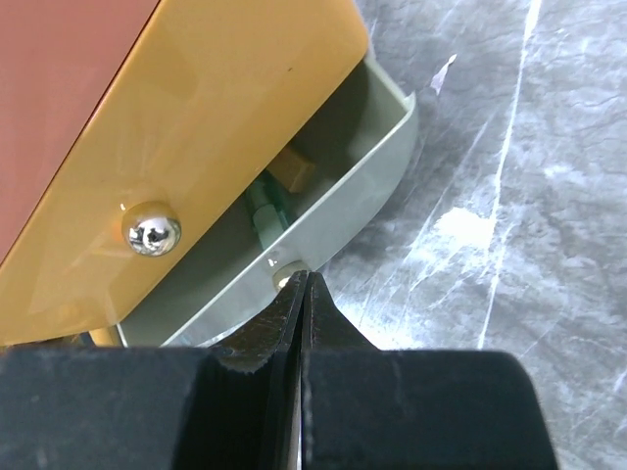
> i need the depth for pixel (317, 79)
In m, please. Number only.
0.148
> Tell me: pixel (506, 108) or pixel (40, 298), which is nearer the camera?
pixel (40, 298)
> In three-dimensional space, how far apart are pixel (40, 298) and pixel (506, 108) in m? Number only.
0.256
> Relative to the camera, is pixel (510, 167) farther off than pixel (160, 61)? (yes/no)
yes
